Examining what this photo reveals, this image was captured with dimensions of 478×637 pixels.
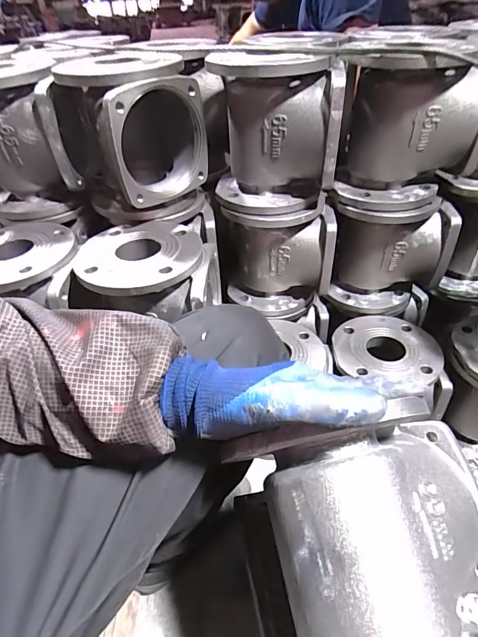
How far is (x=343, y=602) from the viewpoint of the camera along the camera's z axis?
0.247 m

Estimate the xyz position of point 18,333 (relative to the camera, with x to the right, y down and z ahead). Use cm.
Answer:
(-16.2, 1.2, 28.2)

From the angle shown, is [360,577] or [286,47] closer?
[360,577]

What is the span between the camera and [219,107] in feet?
2.109

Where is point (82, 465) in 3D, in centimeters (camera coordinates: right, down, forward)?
(-12.3, 11.6, 29.6)

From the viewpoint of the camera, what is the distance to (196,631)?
1.759ft

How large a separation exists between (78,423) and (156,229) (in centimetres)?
38.6

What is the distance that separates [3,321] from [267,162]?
1.448 feet

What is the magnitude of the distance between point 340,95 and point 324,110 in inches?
1.29

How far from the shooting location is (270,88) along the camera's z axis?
0.529m

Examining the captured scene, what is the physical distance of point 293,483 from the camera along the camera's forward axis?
0.931 feet

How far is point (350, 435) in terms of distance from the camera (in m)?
0.296

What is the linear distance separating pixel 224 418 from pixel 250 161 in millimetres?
459

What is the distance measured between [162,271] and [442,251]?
46.6 centimetres

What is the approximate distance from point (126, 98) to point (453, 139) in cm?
44.6

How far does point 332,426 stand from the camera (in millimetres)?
243

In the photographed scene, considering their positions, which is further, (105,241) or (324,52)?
(105,241)

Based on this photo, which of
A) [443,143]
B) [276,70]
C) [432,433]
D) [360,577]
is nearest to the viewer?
[360,577]

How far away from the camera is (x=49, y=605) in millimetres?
261

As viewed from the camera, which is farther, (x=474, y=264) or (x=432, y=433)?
(x=474, y=264)

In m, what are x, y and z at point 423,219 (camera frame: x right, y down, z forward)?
(0.290, -0.155, 0.624)

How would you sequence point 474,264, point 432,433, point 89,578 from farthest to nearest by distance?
point 474,264
point 432,433
point 89,578

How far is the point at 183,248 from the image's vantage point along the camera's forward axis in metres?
0.556
